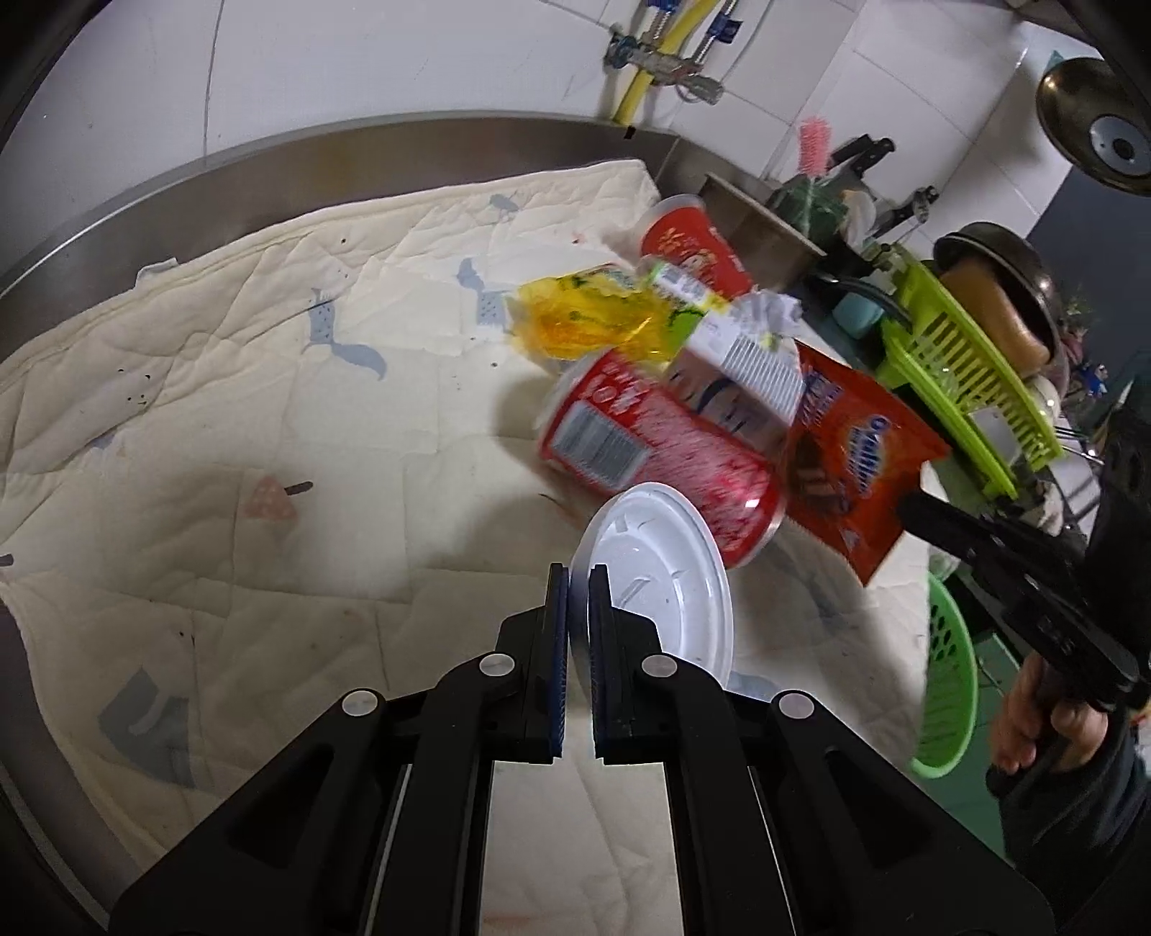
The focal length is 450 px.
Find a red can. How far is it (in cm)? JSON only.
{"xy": [617, 430], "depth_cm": 19.1}
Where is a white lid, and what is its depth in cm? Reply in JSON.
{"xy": [653, 541], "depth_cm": 16.4}
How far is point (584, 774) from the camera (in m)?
0.144
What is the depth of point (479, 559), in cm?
18.4
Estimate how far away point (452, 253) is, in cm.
29.6
